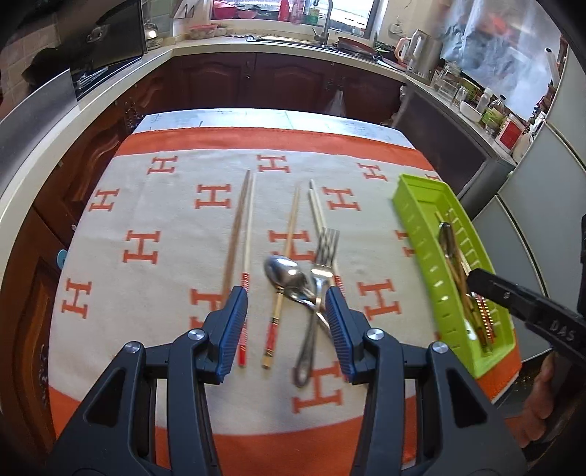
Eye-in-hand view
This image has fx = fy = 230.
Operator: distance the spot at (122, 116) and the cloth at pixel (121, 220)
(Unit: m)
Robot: Best guess: 0.391m.
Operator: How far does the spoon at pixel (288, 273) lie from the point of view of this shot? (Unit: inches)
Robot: Its depth is about 8.6in.
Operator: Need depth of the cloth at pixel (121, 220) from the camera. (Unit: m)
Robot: Approximately 0.233m.
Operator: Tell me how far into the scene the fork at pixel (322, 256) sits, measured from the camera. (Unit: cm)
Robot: Depth: 24.9cm.
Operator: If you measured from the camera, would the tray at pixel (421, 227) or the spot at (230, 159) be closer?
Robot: The tray at pixel (421, 227) is the nearer one.
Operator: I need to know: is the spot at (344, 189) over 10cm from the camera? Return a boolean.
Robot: True
